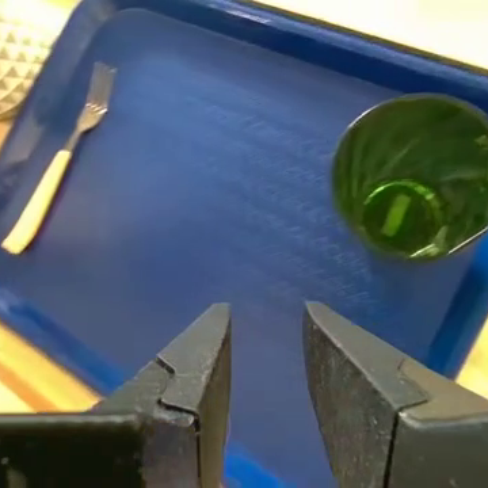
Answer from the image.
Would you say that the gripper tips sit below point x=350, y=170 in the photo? yes
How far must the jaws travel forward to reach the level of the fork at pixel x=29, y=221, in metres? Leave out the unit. 0.315
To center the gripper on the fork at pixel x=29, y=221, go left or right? left
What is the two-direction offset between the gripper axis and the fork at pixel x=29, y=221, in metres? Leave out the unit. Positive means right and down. (-0.208, 0.074)
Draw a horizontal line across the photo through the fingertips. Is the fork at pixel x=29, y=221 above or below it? above
